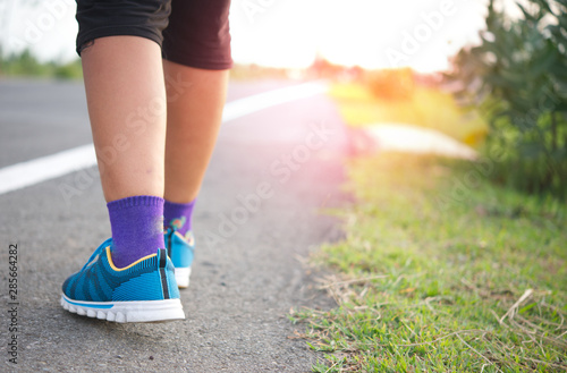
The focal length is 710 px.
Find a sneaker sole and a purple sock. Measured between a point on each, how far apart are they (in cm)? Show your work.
Sneaker sole: pixel (127, 310), depth ≈ 99.0 cm
Purple sock: pixel (135, 228), depth ≈ 100.1 cm
Difference across the image ≈ 11.4 cm
Depth difference = 100.1 - 99.0 = 1.1 cm
Total distance = √(difference across the image² + depth difference²) = √(11.4² + 1.1²) = 11.5 cm
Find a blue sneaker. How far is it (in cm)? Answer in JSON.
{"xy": [124, 289], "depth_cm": 100.0}
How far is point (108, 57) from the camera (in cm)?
98.4
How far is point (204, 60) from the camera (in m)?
1.18
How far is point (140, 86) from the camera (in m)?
1.00
